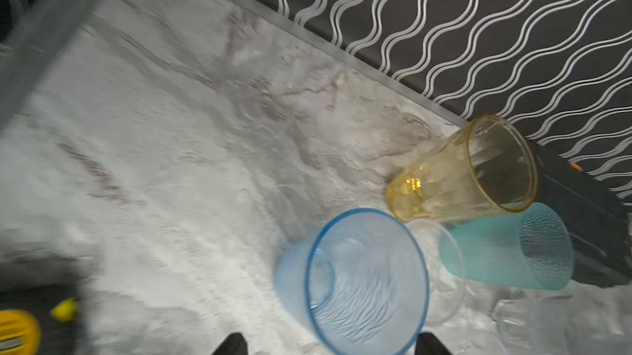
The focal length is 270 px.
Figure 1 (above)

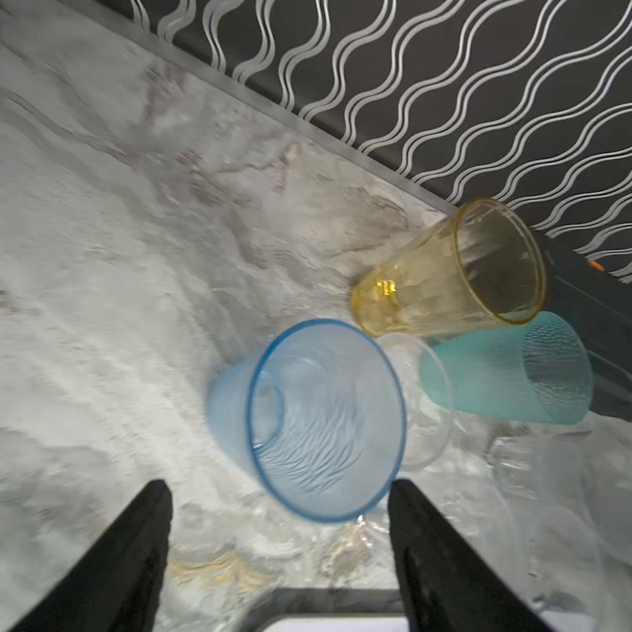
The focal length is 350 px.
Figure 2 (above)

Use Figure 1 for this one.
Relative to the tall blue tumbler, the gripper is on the left.
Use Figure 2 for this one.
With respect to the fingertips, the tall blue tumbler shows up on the right side of the frame.
